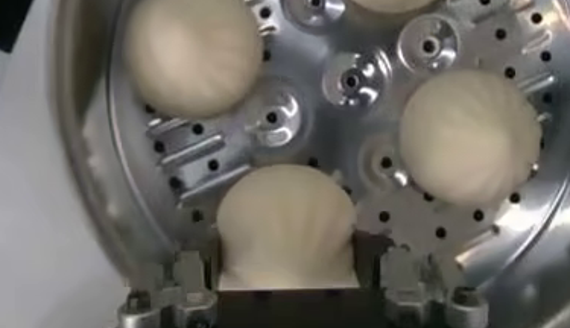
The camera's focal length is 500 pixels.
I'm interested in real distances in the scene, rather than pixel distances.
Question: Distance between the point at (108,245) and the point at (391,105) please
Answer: 6.8 inches.

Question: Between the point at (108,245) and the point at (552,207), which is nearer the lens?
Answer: The point at (108,245).

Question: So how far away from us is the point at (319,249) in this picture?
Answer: 9.0 inches.

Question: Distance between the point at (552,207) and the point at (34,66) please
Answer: 16.3 inches.

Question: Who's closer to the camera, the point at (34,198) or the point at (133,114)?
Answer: The point at (133,114).

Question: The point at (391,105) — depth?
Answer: 11.5 inches.

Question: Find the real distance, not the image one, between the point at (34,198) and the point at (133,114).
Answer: 8.2 inches.

